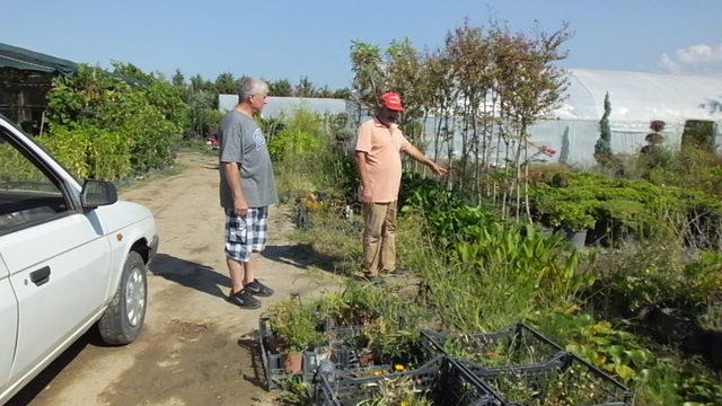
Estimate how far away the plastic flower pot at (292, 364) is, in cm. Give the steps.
Edge pixels: (293, 352), (293, 373)
True size ≈ 13.6 cm
Apparent size = 373 - 352 = 21 px
Focal length ≈ 620 px
Distance = focal length · true size / apparent size = 620 · 13.6 / 21 = 401.5 cm
